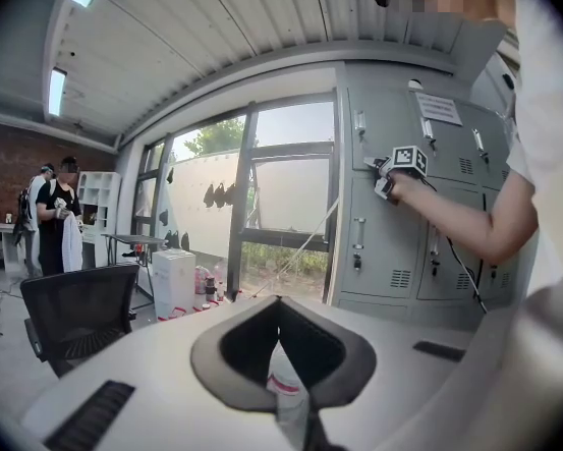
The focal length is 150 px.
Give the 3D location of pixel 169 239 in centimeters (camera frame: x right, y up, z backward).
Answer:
(-163.9, -21.6, -195.4)

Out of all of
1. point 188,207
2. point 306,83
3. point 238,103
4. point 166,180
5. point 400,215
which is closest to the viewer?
point 400,215

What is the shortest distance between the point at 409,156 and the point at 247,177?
1.43 m

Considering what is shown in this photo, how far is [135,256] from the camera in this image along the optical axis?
2129 mm

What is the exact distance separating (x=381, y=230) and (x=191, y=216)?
200.0cm

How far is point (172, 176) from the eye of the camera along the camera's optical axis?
6.537ft

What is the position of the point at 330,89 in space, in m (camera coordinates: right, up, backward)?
(0.511, 1.397, -1.229)

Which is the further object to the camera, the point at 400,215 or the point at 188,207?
the point at 188,207

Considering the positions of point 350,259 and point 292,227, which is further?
point 292,227

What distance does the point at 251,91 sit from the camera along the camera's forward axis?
1.33 m

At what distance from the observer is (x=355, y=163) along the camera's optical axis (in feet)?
1.73

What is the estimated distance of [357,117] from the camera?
522 mm

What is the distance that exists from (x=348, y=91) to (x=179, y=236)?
2302 millimetres

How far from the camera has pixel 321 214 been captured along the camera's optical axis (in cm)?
135.8

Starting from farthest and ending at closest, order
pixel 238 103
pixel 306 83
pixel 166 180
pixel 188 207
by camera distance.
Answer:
pixel 166 180
pixel 188 207
pixel 238 103
pixel 306 83

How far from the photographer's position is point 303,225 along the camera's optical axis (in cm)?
140.8

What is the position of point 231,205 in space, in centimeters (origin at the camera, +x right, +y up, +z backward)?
(-53.7, 22.0, -160.3)

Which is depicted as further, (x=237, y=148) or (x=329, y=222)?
(x=237, y=148)

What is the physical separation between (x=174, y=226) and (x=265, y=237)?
1.46 meters

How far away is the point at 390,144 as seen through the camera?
19.06 inches

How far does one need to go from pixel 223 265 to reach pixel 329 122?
6.192 ft

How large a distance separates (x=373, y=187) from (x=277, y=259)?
44.12 inches

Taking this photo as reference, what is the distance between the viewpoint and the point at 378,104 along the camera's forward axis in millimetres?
493
